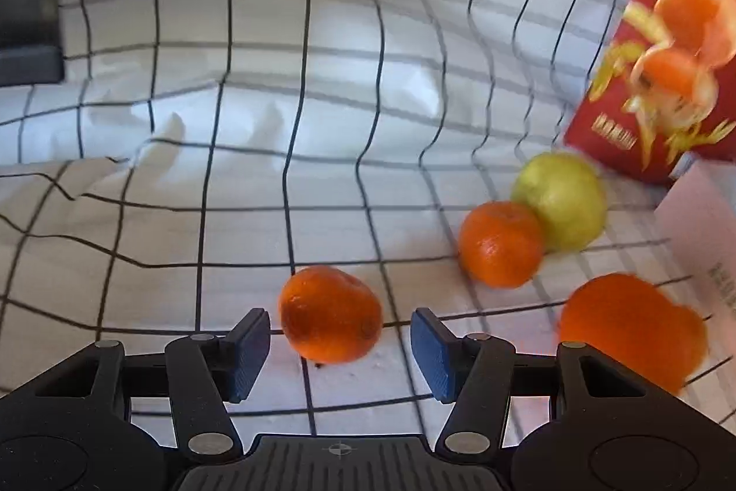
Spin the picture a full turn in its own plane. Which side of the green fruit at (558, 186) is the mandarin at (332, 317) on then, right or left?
left
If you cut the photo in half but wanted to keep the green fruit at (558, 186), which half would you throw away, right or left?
left
